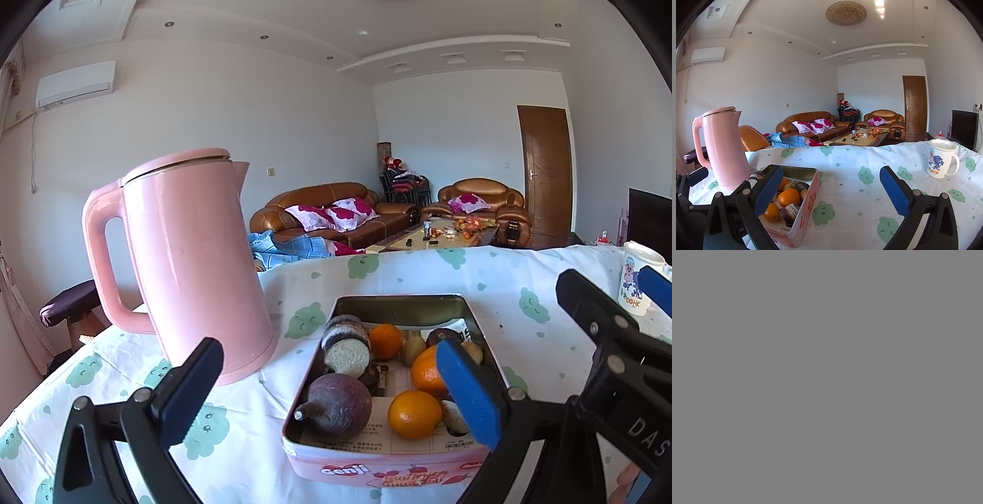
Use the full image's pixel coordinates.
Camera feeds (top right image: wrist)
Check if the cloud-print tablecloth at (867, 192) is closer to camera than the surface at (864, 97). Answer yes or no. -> Yes.
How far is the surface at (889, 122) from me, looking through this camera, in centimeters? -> 331.0 centimeters.
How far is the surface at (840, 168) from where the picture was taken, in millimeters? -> 339 millimeters.
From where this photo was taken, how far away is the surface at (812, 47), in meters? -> 2.841 meters.
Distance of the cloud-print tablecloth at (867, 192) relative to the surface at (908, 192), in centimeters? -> 21.1 centimeters.
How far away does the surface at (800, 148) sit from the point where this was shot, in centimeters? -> 39.4 centimeters.
